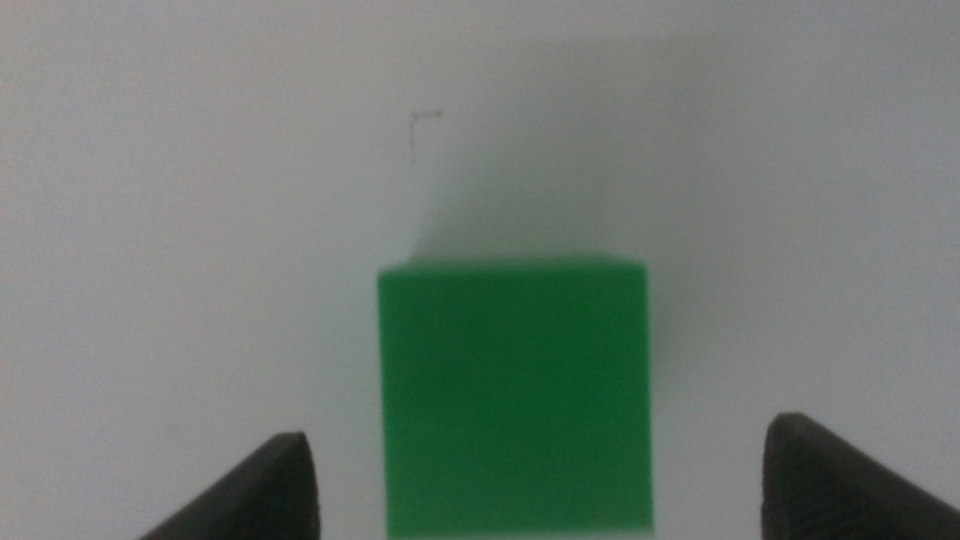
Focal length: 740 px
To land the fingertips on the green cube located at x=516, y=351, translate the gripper 0.01 m left, 0.01 m up and 0.03 m forward.
